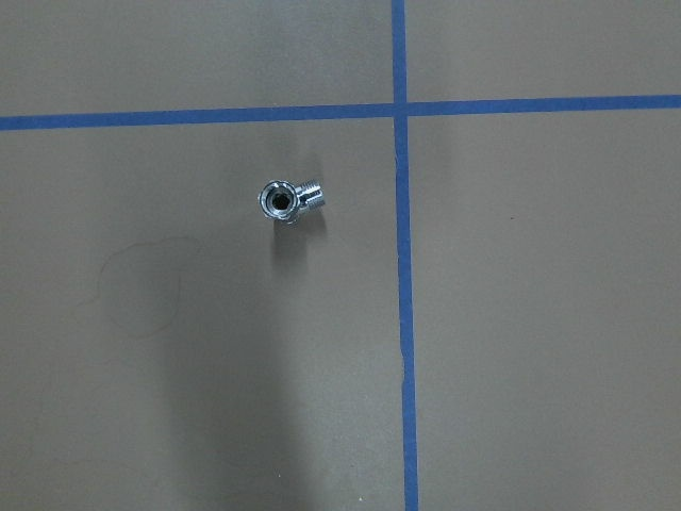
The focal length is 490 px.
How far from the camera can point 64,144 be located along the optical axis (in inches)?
14.35

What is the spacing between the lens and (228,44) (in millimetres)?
364

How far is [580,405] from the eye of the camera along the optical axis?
1.230 feet

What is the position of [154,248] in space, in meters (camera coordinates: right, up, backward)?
(-0.139, 0.004, -0.367)

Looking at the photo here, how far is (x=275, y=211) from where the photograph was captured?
31.4cm

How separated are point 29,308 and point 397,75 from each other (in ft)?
1.070

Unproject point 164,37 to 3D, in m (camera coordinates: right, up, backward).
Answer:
(-0.131, 0.160, -0.363)

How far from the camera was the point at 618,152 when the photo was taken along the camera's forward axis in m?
0.370

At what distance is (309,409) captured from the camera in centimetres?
37.2

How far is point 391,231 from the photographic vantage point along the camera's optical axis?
0.369m

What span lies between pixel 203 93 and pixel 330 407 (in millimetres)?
254

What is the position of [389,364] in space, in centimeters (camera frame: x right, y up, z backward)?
(3.7, -8.4, -37.2)

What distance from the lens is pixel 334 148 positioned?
36.7cm

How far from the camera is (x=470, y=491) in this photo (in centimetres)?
37.6

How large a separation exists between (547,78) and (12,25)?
401 millimetres

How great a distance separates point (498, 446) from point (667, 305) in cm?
16.9

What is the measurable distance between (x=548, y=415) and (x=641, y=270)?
13.1cm

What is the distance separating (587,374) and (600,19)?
0.880 ft
